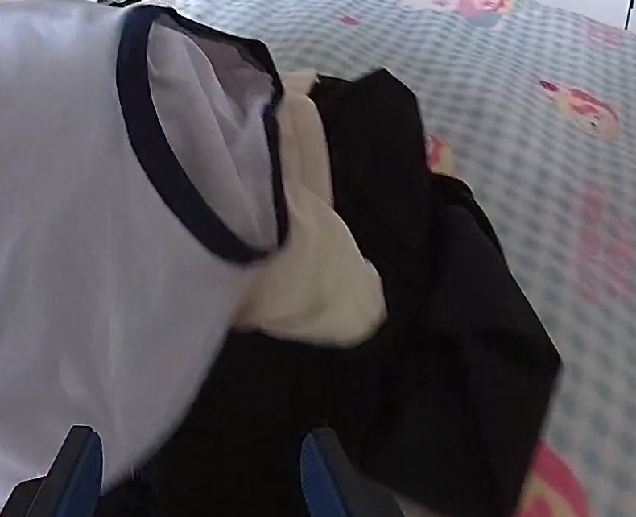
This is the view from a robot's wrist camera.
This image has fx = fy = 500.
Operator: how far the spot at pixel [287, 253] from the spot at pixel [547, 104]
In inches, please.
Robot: 21.1 inches
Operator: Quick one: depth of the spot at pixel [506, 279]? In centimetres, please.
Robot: 27.5 centimetres
